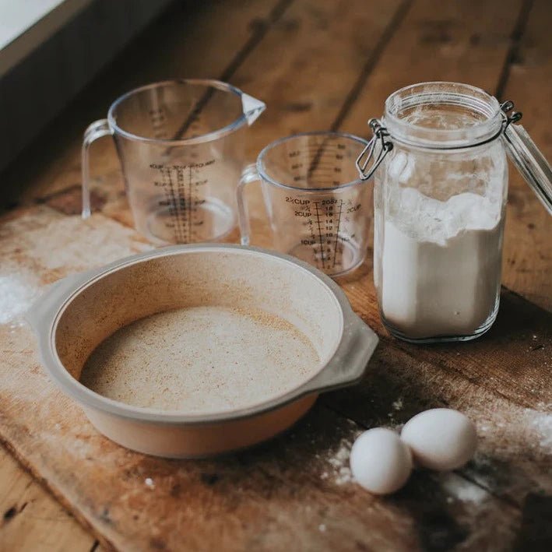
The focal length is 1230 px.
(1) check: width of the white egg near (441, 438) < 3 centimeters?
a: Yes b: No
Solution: b
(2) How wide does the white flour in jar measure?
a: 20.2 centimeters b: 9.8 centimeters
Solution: b
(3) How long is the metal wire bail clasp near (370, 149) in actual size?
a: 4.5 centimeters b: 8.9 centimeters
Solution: a
